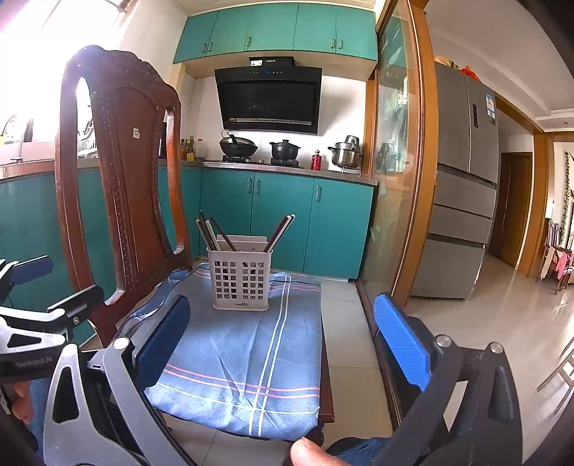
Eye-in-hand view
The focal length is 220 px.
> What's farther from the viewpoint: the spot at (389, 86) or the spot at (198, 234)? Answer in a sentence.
The spot at (198, 234), it's more distant.
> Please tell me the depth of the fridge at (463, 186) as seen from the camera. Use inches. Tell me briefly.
Somewhere near 46.6 inches.
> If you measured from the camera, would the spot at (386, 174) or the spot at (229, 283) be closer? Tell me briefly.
The spot at (229, 283).
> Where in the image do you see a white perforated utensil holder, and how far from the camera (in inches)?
(240, 280), 19.1 inches
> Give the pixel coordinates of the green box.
There isn't a green box in this view.
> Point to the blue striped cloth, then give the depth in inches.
(237, 358), 13.7 inches
